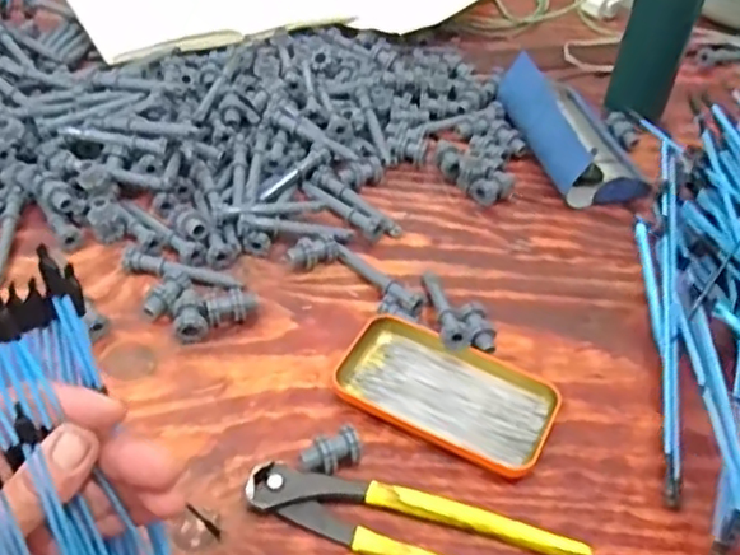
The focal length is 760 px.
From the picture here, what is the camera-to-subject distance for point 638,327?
1.939ft

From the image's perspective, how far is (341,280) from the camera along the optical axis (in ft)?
2.018

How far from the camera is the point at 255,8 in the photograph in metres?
0.952

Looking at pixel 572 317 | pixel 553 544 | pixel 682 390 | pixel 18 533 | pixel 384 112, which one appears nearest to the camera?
pixel 18 533

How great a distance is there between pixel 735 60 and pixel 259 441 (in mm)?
744

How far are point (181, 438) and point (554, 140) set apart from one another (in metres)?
0.419

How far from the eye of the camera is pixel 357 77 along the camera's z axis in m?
0.800

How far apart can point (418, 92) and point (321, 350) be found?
1.098 feet

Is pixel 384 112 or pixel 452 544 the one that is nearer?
pixel 452 544

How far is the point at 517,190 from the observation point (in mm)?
690

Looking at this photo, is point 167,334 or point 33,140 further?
point 33,140

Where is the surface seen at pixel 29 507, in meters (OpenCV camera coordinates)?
(-0.134, 0.091, 0.301)

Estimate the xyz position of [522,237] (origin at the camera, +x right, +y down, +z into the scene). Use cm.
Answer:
(13.2, -3.5, 65.6)

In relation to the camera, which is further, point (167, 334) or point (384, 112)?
point (384, 112)

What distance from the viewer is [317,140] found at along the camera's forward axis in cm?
69.7

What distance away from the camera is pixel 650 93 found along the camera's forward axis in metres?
0.752

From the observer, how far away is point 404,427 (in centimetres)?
51.3

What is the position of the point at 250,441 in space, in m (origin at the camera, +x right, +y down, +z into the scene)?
(-0.079, 0.108, 0.504)

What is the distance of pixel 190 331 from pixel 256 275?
0.277 feet

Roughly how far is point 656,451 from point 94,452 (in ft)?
1.193

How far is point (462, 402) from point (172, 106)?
0.399 meters

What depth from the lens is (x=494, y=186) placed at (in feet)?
2.237

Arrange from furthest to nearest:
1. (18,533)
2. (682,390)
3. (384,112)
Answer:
(384,112) > (682,390) > (18,533)
